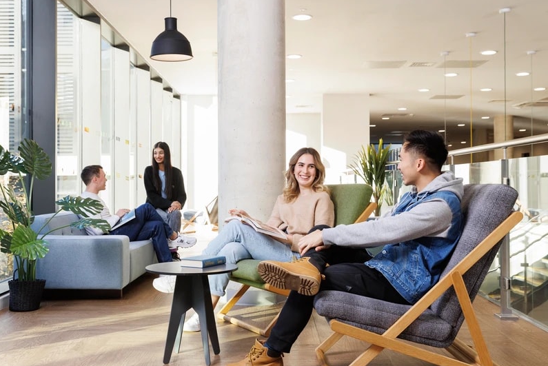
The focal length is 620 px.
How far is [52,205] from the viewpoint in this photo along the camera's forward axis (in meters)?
5.85

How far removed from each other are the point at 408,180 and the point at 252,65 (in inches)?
83.7

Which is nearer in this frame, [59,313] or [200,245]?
[59,313]

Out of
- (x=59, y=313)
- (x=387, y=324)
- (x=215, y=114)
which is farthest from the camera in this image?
(x=215, y=114)

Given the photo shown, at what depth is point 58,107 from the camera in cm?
617

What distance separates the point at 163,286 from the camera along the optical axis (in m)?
3.77

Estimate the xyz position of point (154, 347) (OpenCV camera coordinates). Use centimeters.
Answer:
(-67, 92, 344)

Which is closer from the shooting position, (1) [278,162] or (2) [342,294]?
(2) [342,294]

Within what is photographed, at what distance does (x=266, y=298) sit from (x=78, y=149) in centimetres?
356

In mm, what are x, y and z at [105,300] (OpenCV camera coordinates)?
(-1352, 944, 4889)

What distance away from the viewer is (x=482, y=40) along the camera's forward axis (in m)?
9.01

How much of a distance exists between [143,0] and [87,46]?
1051 mm

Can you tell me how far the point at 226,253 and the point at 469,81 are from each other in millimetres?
9813

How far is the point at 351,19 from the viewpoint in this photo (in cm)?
784

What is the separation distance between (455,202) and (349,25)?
5.80 meters

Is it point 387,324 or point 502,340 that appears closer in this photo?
point 387,324

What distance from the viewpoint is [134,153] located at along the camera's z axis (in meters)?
10.3

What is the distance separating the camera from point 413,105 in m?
15.7

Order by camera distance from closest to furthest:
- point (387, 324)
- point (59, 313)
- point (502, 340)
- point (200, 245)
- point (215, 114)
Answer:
point (387, 324) < point (502, 340) < point (59, 313) < point (200, 245) < point (215, 114)

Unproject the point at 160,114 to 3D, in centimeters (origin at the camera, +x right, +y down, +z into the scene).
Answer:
(-236, -141, 1266)

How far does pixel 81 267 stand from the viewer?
15.9ft

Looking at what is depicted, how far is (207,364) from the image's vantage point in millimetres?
3082

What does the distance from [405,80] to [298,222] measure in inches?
353
